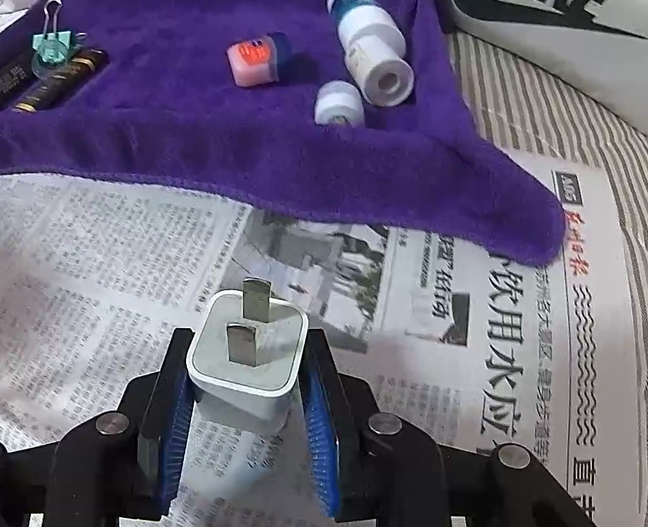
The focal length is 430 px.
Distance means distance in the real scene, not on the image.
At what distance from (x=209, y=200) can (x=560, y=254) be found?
0.159 meters

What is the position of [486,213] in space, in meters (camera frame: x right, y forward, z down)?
(0.066, 0.164, -0.019)

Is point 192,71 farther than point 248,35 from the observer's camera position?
No

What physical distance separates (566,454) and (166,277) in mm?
166

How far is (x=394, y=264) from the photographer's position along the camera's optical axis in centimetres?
17.0

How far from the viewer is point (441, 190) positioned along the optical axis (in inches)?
6.46

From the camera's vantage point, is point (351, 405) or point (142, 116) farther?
point (142, 116)

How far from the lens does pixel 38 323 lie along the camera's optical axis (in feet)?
0.476

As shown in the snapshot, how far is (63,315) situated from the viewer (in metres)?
0.148

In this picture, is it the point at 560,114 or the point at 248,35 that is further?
the point at 248,35

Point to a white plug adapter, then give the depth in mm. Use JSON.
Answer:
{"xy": [247, 371], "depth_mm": 98}

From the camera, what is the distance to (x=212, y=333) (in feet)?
0.337

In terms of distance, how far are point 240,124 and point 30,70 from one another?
8.39 inches

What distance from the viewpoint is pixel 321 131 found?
15.7cm

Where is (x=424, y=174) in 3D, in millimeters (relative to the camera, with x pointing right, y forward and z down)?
(39, 161, -33)

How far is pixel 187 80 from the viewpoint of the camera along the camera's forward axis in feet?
0.769

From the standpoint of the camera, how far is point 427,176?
161 mm

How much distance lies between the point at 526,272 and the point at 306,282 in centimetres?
9.2
